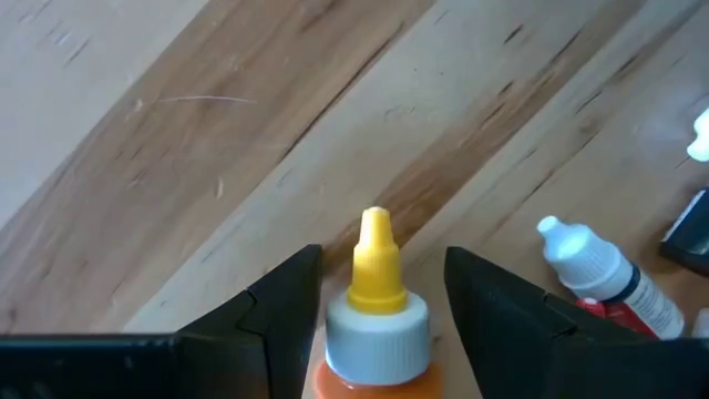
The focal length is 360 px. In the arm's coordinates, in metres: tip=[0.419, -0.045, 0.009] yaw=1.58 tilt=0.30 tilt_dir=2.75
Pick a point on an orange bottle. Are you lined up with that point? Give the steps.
Orange bottle: at (371, 331)
Going straight down, the gripper lands at: (389, 264)
Offset right in the picture: about -0.009 m
Offset up in the picture: about -0.010 m
Picture right, in the arm's axes = (cos(yaw), sin(yaw)) = (cos(1.58), sin(1.58)) = (-0.009, 1.000)
Picture up, in the arm's axes = (-sin(yaw), cos(yaw)) = (-1.000, -0.009)
Move = offset right * picture right + offset up * picture up = -0.009 * (-0.009, 1.000) + (-0.010) * (-1.000, -0.009) = (0.010, -0.009) m
Target = tip + move = (0.419, -0.045) + (0.010, -0.009) = (0.429, -0.054) m
Length of the move = sqrt(0.010^2 + (-0.009)^2) = 0.013 m
Lined up (within 0.02 m)? 0.013 < 0.02, so yes
